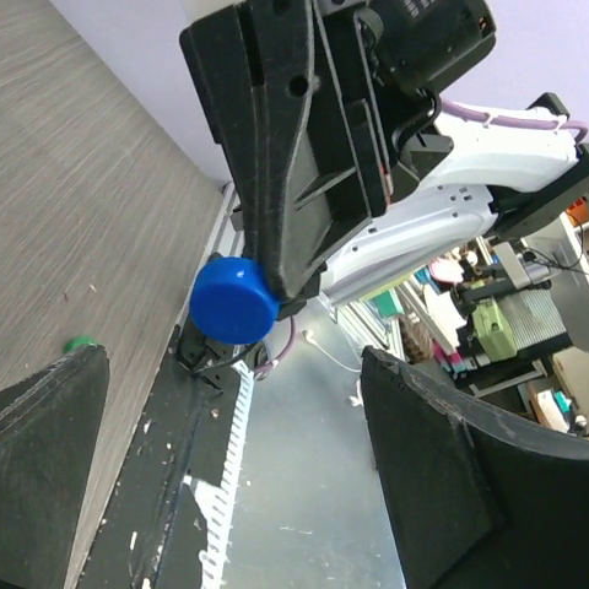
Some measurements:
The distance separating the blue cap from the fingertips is 2 cm.
